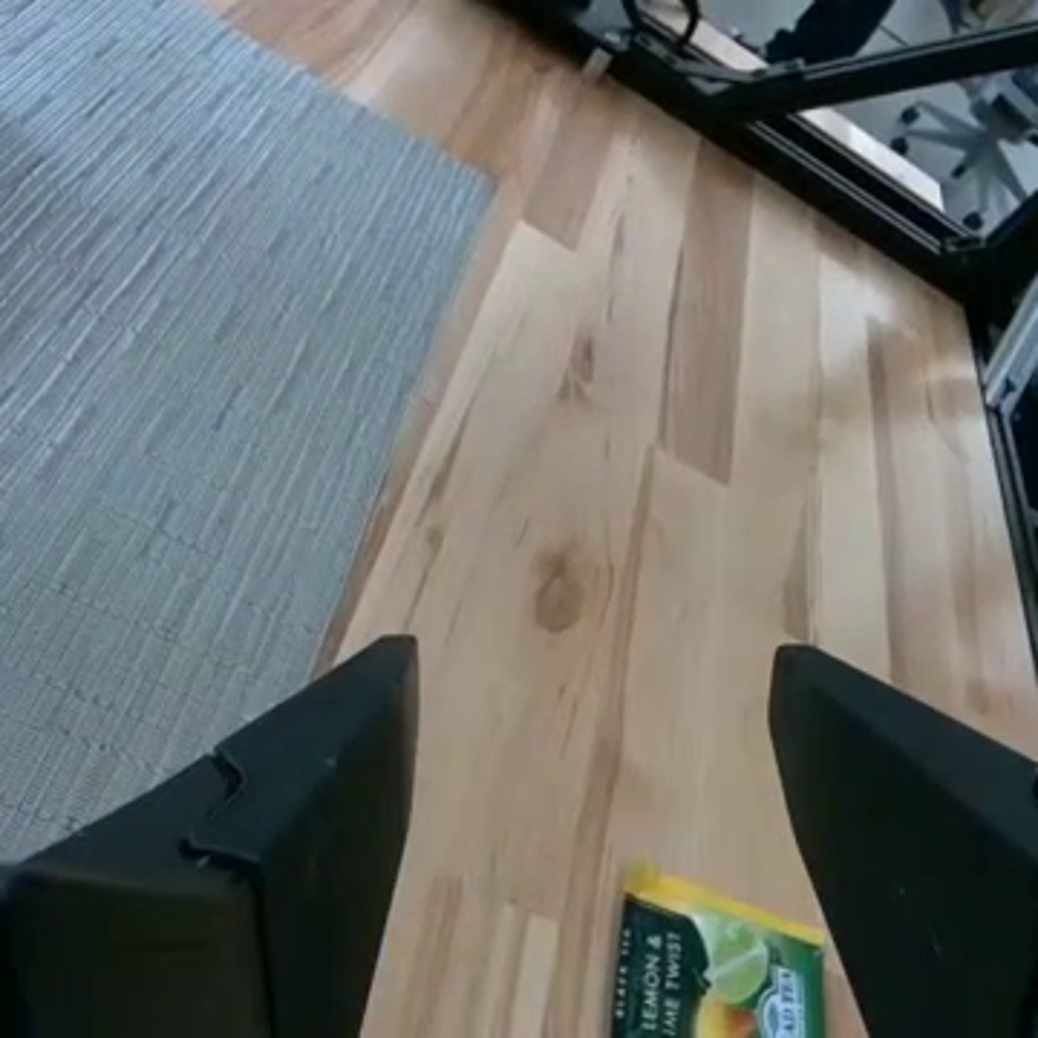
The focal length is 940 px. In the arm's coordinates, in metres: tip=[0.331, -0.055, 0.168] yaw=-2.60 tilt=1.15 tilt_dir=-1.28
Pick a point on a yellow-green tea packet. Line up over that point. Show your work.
Yellow-green tea packet: at (719, 967)
Where the gripper would land: (237, 1032)
Error right in the picture ≈ 0.142 m
Error up in the picture ≈ 0.034 m
Picture right, in the arm's axes = (cos(yaw), sin(yaw)) = (cos(-2.60), sin(-2.60)) = (-0.857, -0.516)
Picture up, in the arm's axes = (-sin(yaw), cos(yaw)) = (0.516, -0.857)
Move = error right × picture right + error up × picture up = 0.142 × (-0.857, -0.516) + 0.034 × (0.516, -0.857) = (-0.104, -0.102) m
New position = tip + move = (0.331, -0.055) + (-0.104, -0.102) = (0.227, -0.157) m
Length of the move = √((-0.104)² + (-0.102)²) = 0.146 m
Already lined up (within 0.02 m)? 0.146 ≥ 0.02, so no
